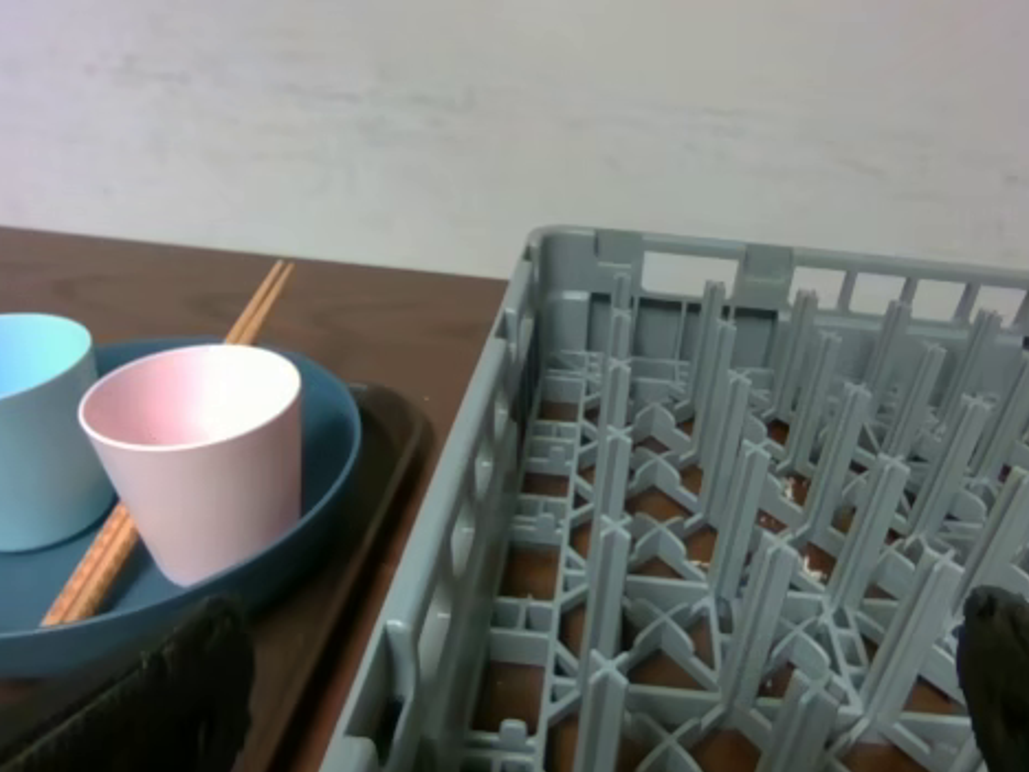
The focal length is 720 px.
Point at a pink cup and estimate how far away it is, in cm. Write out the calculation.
Location: (192, 416)
Endpoints: (165, 351), (266, 545)
Size in the image = sqrt((266 - 165)^2 + (545 - 351)^2) = 219 px
Real size ≈ 9.0 cm
Depth = focal length * real size / size in the image = 720 * 9.0 / 219 = 29.6 cm
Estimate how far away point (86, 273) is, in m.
0.558
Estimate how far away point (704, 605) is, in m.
0.295
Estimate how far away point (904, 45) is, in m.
0.489
